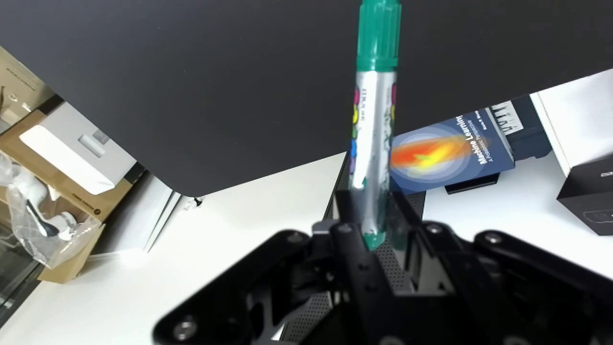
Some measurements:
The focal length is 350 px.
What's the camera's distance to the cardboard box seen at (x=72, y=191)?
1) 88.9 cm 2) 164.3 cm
2
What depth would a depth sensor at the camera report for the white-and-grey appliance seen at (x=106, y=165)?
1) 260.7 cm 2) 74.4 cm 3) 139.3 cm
3
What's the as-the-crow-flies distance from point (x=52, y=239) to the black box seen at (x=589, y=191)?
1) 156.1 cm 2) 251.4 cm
2
